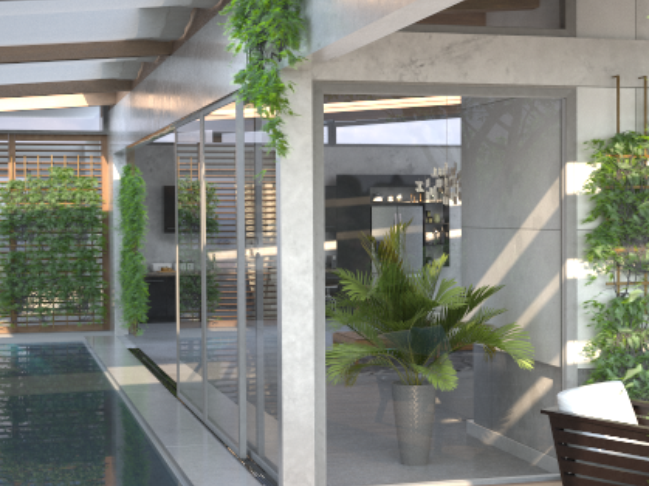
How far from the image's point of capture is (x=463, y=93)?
8955 mm

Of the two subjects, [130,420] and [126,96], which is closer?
[130,420]

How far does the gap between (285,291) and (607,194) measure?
2265 millimetres

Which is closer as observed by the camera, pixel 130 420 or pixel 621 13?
pixel 621 13

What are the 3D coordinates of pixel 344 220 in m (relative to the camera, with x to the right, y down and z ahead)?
(0.13, -0.14, 8.83)

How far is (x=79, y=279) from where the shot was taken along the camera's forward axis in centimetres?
2159

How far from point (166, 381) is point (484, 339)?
666cm

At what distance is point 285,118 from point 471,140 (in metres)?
1.26

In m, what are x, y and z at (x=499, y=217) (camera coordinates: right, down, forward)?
(1.16, -0.17, 9.07)

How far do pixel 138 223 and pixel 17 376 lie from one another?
3907 mm

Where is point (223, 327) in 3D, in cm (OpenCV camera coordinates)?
(-80, 67, 1099)

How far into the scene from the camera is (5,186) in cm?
2122

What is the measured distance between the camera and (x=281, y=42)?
804 cm

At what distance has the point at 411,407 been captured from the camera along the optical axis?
8.96 metres

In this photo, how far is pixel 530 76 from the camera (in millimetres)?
9042

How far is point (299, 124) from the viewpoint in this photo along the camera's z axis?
342 inches

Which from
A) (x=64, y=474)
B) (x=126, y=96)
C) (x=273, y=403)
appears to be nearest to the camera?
(x=273, y=403)

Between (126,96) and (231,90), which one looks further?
(126,96)

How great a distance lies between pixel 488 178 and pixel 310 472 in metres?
2.24

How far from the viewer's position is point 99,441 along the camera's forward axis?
37.9 feet

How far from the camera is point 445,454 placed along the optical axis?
902cm

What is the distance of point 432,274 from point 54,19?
16.2ft

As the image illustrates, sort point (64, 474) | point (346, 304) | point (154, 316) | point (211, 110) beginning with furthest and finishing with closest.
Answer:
point (154, 316)
point (211, 110)
point (64, 474)
point (346, 304)
